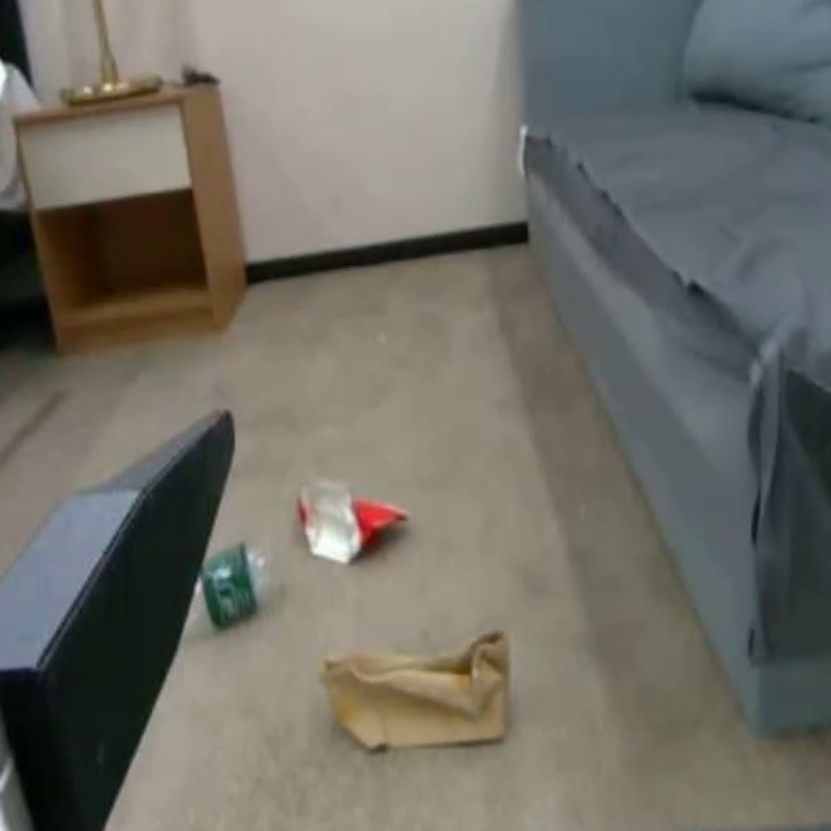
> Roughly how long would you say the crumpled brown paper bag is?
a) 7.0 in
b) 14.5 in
a
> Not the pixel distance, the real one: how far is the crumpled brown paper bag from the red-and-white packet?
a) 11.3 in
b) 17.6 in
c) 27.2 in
a
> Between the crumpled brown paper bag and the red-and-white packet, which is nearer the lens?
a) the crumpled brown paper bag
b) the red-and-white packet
a
